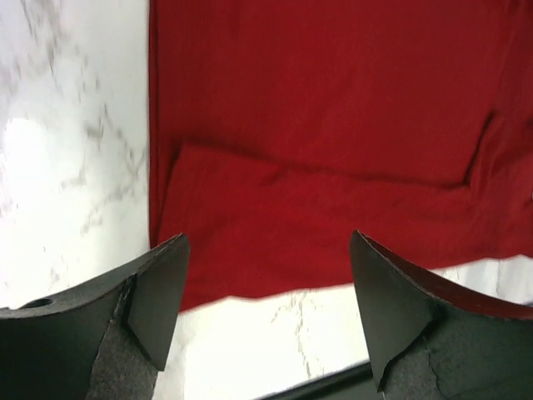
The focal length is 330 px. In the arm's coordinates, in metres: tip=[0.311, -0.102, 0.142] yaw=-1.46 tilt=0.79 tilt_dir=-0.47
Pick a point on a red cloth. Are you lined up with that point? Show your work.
Red cloth: pixel (315, 121)
Spot straight below the gripper: (190, 191)
Error right in the picture: about 0.121 m
Error up in the picture: about 0.053 m
Picture right, in the arm's axes = (cos(yaw), sin(yaw)) = (cos(-1.46), sin(-1.46)) = (0.111, -0.994)
Picture up, in the arm's axes = (-sin(yaw), cos(yaw)) = (0.994, 0.111)
Move = error right * picture right + error up * picture up = 0.121 * (0.111, -0.994) + 0.053 * (0.994, 0.111) = (0.066, -0.114) m
New position = tip + move = (0.311, -0.102) + (0.066, -0.114) = (0.377, -0.216) m
Length of the move = sqrt(0.066^2 + (-0.114)^2) = 0.132 m
Lined up (within 0.02 m)? 0.132 >= 0.02, so no
